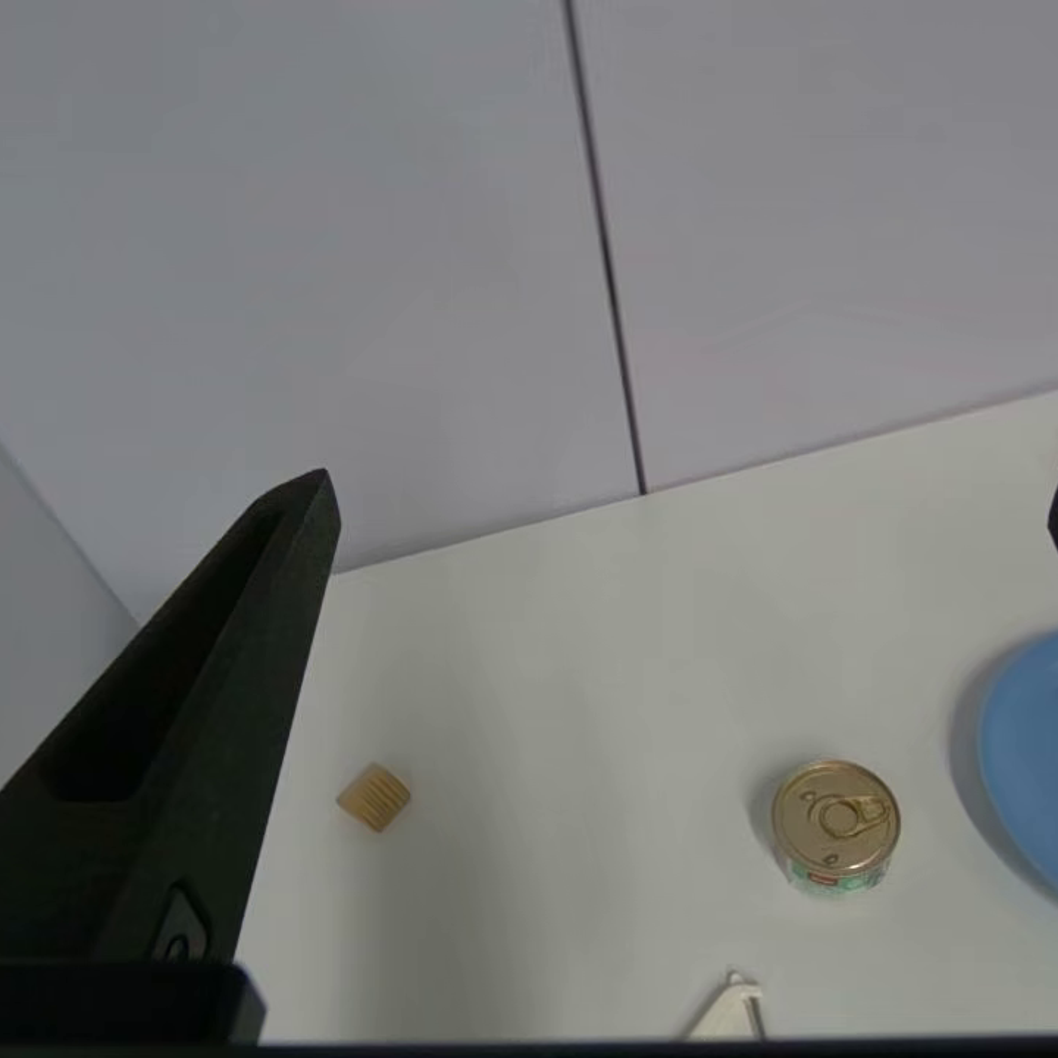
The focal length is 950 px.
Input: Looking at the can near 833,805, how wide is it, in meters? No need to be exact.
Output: Just about 0.06 m.
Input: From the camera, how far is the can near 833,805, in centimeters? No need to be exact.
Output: Maybe 49 cm.
